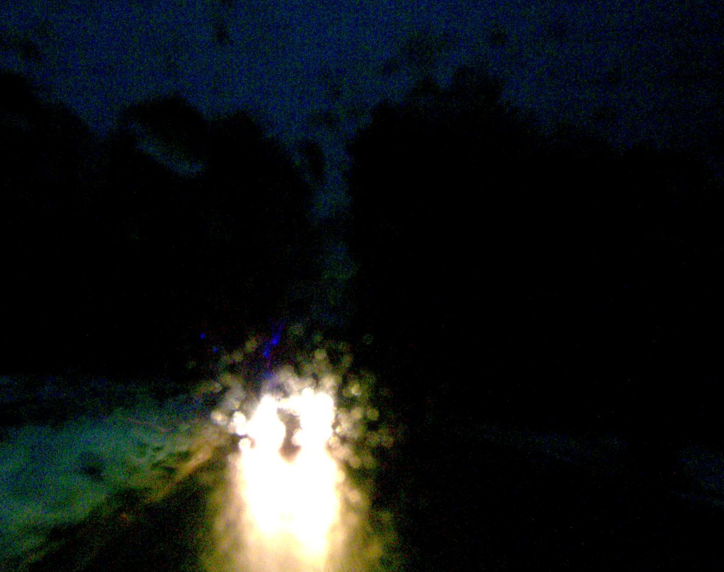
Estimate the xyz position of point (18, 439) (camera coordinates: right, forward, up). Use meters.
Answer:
(-4.91, 6.64, -2.11)

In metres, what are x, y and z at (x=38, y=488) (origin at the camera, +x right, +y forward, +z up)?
(-3.73, 5.30, -2.27)

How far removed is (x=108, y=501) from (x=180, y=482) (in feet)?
7.48

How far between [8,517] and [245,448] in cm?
907

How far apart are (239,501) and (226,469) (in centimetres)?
311

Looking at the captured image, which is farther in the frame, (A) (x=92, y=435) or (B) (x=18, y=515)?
(A) (x=92, y=435)

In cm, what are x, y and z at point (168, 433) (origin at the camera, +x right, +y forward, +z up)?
(-457, 1153, -338)

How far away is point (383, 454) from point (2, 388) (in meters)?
10.6

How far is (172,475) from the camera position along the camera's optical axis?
812 cm

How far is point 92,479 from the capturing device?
619 cm

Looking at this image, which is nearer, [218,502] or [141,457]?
[218,502]

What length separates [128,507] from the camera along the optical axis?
234 inches

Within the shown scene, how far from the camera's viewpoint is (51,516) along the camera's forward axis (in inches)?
185

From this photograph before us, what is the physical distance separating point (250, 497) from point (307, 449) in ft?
19.1

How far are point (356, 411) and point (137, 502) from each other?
24335mm

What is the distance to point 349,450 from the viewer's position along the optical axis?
1275 cm

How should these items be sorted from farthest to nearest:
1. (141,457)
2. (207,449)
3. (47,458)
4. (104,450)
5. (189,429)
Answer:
(189,429), (207,449), (141,457), (104,450), (47,458)

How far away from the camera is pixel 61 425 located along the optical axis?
8.16 metres

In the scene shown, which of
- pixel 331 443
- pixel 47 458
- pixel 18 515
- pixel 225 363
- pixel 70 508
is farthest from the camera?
pixel 225 363

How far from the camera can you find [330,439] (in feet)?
50.0

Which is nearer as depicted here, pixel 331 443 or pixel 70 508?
pixel 70 508

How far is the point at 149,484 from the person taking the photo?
718 centimetres

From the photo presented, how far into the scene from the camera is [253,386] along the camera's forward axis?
116 feet
